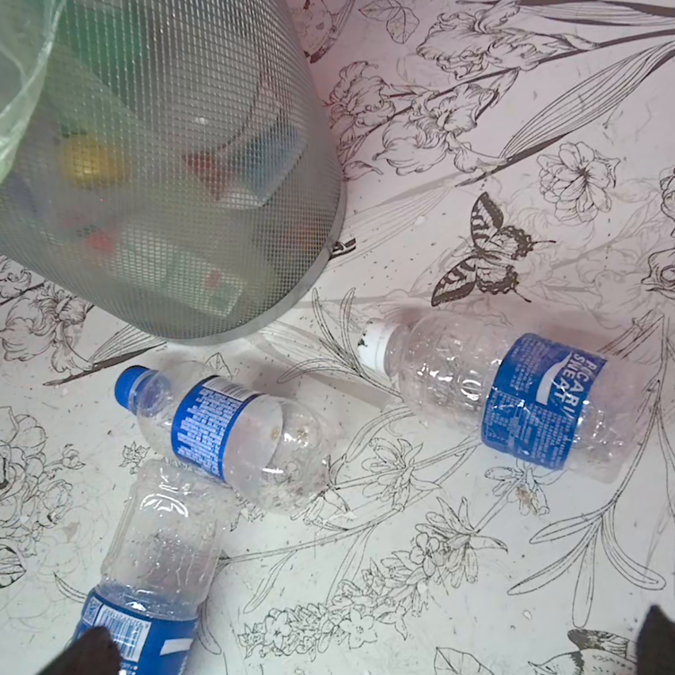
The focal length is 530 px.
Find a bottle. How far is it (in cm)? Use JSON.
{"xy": [551, 401], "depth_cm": 27.2}
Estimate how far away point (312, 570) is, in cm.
33.4
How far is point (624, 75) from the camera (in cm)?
40.1
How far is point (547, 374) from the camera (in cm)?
27.4
